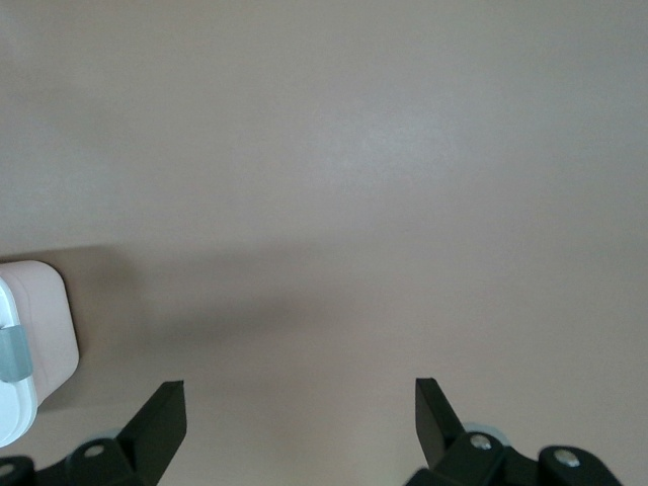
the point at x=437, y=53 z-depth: 21.7 in
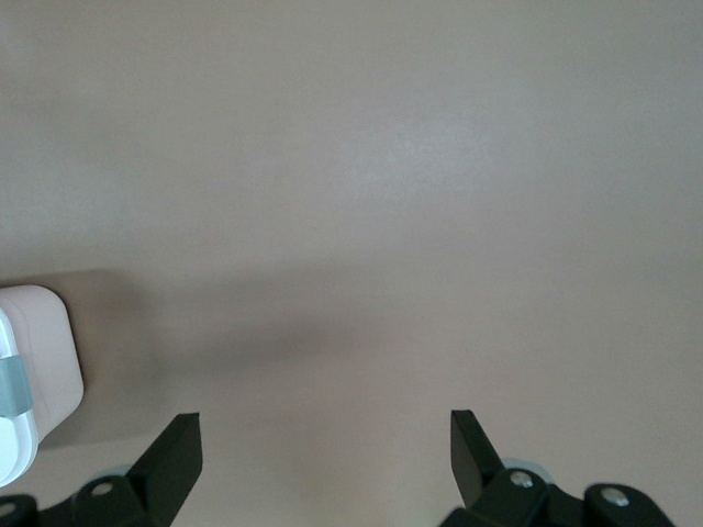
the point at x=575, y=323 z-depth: 23.7 in
